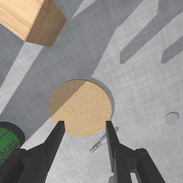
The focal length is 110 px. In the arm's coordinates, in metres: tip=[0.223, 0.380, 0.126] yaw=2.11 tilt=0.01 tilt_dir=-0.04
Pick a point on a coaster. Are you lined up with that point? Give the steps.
Coaster: at (80, 107)
Spot straight below the gripper: (88, 106)
Gap right in the picture ≈ -0.012 m
Gap up in the picture ≈ -0.003 m
Picture right, in the arm's axes = (cos(yaw), sin(yaw)) = (cos(2.11), sin(2.11)) = (-0.513, 0.858)
Picture up, in the arm's axes = (-sin(yaw), cos(yaw)) = (-0.858, -0.513)
Move = gap right × picture right + gap up × picture up = -0.012 × (-0.513, 0.858) + (-0.003) × (-0.858, -0.513) = (0.009, -0.009) m
Goal = tip + move = (0.223, 0.380) + (0.009, -0.009) = (0.232, 0.371) m
Length of the move = √(0.009² + (-0.009)²) = 0.013 m
Lined up (within 0.02 m)? 0.013 < 0.02, so yes
